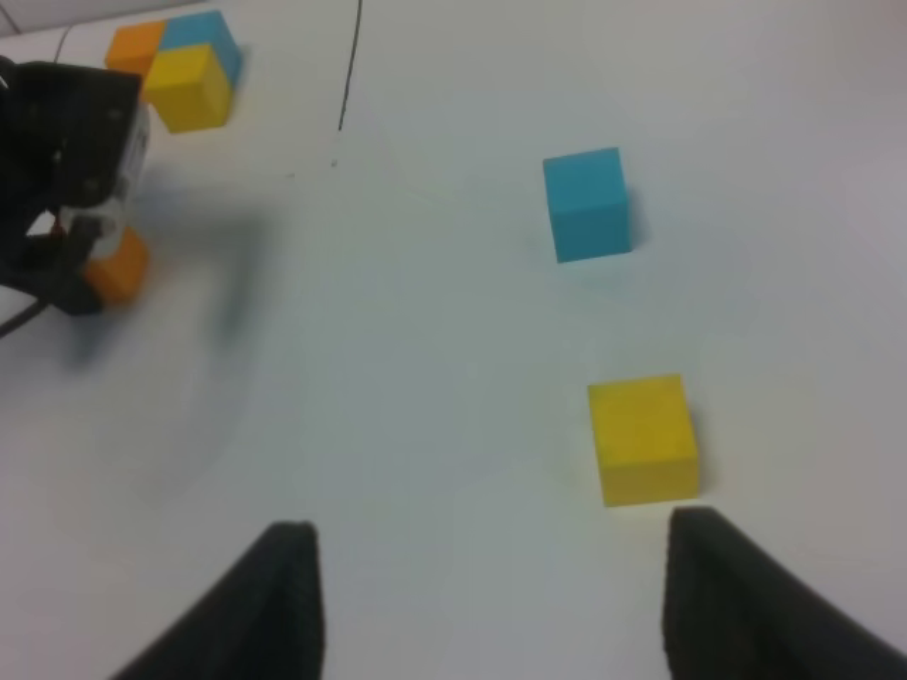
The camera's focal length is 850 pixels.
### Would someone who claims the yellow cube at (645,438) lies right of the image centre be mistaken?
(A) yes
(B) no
B

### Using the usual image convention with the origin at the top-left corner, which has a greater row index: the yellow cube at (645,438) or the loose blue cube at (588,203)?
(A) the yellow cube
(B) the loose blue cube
A

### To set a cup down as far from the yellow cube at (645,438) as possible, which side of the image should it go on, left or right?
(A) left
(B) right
A

